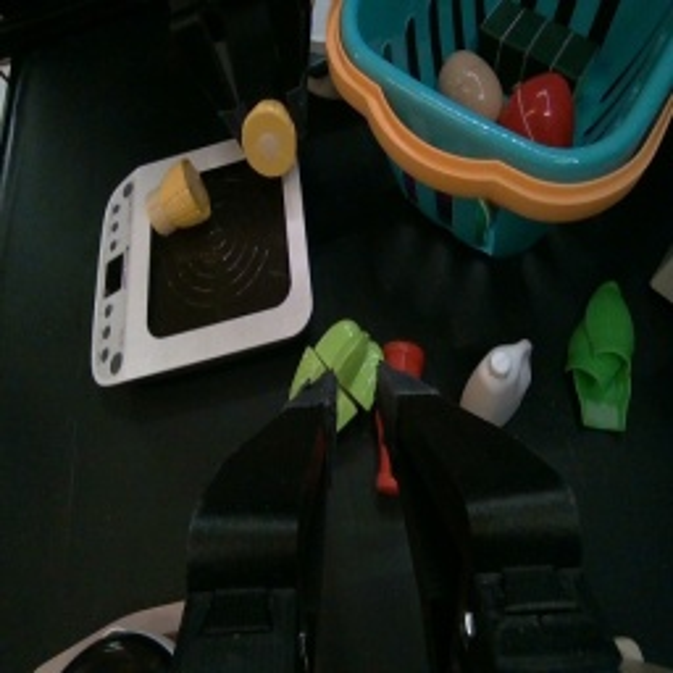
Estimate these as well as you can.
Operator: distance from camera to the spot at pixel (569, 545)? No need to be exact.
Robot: 64 millimetres.
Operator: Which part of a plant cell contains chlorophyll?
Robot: The chloroplasts
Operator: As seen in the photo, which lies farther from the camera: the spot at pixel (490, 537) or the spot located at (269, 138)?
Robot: The spot located at (269, 138).
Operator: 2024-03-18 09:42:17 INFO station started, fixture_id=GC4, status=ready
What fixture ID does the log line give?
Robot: The fixture ID is GC4.
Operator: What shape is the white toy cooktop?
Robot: It is roughly a rectangle with rounded corners.
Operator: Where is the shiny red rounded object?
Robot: In the teal basket
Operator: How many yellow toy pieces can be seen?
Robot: There are two yellow toy pieces.
